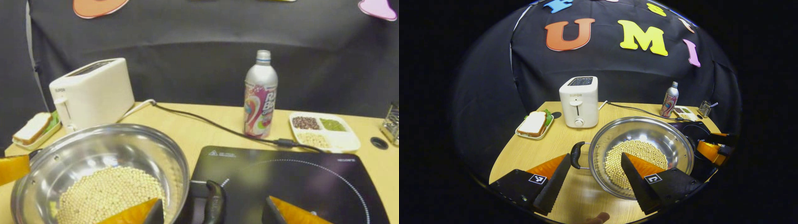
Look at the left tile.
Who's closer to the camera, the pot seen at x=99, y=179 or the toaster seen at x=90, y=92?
the pot
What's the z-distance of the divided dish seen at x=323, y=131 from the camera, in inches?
16.1 inches
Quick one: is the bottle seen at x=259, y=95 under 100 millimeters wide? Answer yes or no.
yes
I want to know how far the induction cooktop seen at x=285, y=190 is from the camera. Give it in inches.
9.4 inches
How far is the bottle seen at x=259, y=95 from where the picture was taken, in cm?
36.8 centimeters
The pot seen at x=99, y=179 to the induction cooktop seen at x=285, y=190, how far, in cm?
29.9 centimeters
